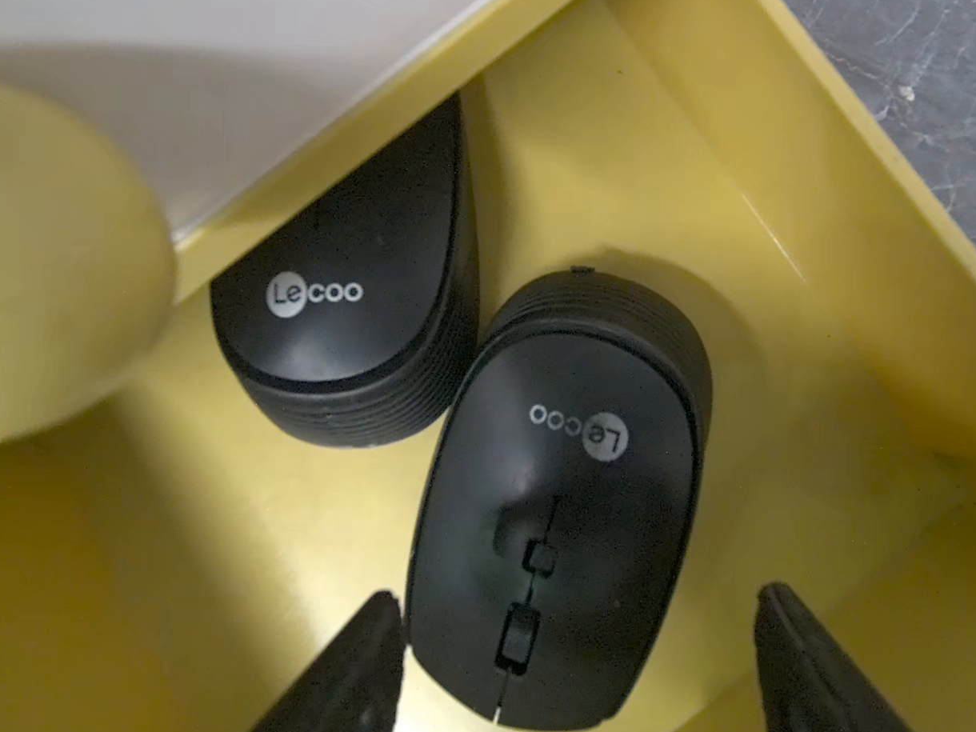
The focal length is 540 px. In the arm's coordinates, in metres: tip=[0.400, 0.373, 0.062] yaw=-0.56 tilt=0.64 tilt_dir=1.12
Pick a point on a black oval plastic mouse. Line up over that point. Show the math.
Black oval plastic mouse: pixel (565, 479)
Where the gripper would land: (572, 619)
Gap right in the picture ~ -0.001 m
Gap up in the picture ~ 0.024 m
Picture right, in the arm's axes = (cos(yaw), sin(yaw)) = (cos(-0.56), sin(-0.56)) = (0.847, -0.531)
Picture up, in the arm's axes = (-sin(yaw), cos(yaw)) = (0.531, 0.847)
Move = gap right * picture right + gap up * picture up = -0.001 * (0.847, -0.531) + 0.024 * (0.531, 0.847) = (0.012, 0.021) m
Target = tip + move = (0.400, 0.373) + (0.012, 0.021) = (0.412, 0.394) m
Distance to move = sqrt(0.012**2 + 0.021**2) = 0.024 m
Lined up already (within 0.02 m)? 0.024 >= 0.02, so no
